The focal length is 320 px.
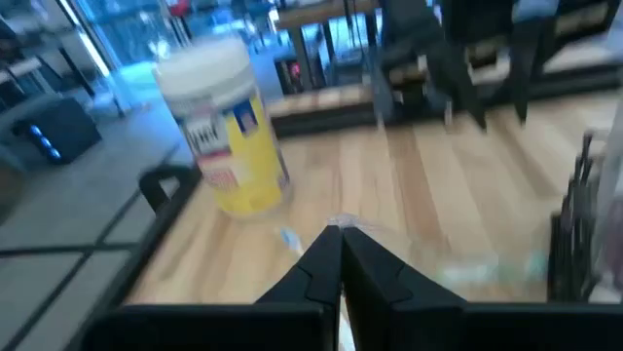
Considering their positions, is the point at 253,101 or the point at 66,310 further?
the point at 66,310

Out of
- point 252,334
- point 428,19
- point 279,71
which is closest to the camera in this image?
point 252,334

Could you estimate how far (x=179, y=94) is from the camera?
0.322 meters

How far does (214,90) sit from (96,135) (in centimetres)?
348.8

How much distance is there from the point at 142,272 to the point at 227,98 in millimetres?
245

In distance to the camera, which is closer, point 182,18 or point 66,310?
point 66,310

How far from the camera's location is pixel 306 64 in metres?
1.793

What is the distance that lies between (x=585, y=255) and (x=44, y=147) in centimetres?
360.8

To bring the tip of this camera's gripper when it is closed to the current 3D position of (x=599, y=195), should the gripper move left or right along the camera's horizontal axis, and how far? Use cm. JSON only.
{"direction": "right", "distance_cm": 16.7}

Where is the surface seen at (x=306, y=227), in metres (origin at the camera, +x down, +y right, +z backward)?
(0.061, -0.009, -0.391)

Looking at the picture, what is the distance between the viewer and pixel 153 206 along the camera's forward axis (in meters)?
0.518

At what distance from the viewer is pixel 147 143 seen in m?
2.804

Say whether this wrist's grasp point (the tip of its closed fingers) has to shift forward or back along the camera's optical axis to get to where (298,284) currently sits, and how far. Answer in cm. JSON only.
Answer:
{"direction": "back", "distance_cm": 4.5}

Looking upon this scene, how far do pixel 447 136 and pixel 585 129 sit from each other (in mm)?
170

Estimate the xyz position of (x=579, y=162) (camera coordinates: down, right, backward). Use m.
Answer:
(-0.013, 0.209, -0.245)

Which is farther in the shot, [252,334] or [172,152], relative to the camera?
[172,152]

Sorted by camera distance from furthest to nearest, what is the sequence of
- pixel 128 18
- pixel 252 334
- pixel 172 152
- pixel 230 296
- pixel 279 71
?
pixel 128 18 > pixel 172 152 > pixel 279 71 > pixel 230 296 > pixel 252 334

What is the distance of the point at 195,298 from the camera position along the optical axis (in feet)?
1.127

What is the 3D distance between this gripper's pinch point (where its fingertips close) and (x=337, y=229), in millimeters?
10

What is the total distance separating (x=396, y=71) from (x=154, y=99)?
162.09 inches

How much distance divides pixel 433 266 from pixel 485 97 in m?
0.329

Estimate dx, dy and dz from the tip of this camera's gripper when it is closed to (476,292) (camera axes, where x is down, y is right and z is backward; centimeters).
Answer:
(8.2, 13.4, -16.7)

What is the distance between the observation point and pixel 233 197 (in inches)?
15.82

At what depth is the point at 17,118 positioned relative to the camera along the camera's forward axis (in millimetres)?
2615

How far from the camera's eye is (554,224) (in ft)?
0.994

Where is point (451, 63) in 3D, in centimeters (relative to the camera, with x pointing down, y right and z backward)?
(-9.8, 11.8, -26.7)

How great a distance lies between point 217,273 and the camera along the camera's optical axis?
1.195 feet
